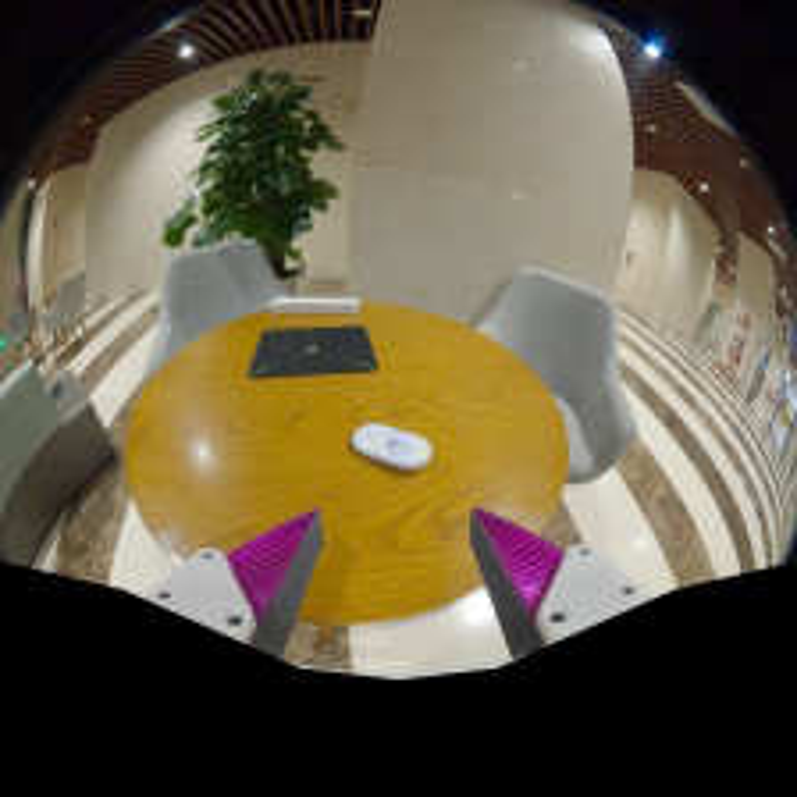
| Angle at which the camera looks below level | 36 deg |
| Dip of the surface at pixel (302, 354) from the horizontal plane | 1 deg |
